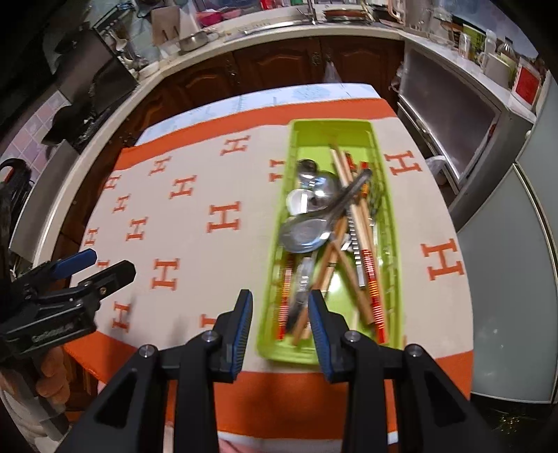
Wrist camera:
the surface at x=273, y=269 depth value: 192 mm
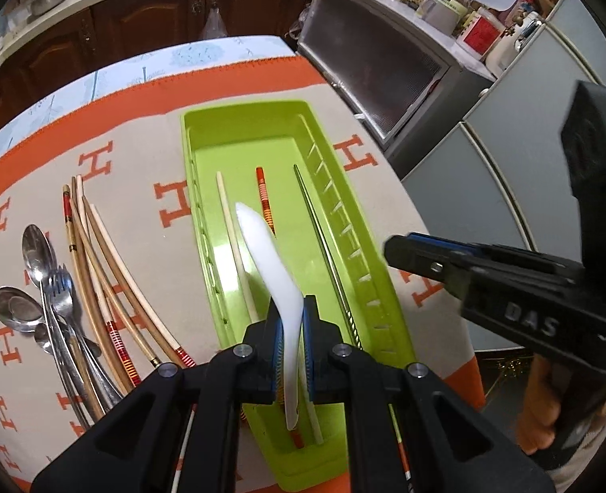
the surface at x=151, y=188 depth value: 186 mm
